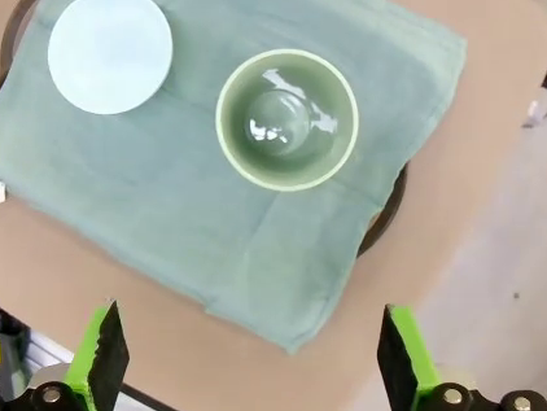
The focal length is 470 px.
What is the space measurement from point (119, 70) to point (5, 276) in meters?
0.272

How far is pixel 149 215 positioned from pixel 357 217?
0.200 meters

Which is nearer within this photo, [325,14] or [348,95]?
[348,95]

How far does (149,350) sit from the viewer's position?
1.588ft

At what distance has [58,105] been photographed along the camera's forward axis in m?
0.423

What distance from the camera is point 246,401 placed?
1.632ft

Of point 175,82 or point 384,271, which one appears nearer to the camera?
point 175,82

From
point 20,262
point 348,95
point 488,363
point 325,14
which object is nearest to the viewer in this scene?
point 348,95

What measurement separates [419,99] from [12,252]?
0.454 metres

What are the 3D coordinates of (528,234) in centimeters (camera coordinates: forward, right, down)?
(131.2, 79.0, 9.1)

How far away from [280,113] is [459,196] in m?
0.203

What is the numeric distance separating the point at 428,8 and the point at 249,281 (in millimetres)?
328

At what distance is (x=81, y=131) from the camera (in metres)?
0.430

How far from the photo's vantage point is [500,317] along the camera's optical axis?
53.40 inches

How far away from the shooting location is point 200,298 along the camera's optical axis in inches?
18.32

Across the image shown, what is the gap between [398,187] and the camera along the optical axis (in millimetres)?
439

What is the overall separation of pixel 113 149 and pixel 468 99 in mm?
360

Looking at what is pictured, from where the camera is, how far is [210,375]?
491 millimetres

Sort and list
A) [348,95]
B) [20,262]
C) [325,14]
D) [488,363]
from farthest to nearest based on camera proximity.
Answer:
[488,363]
[20,262]
[325,14]
[348,95]

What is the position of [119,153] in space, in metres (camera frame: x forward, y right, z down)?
(0.437, -0.148, -0.050)

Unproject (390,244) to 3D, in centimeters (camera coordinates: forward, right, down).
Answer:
(46.7, 11.9, 4.0)

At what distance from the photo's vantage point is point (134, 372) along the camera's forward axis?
0.489 metres
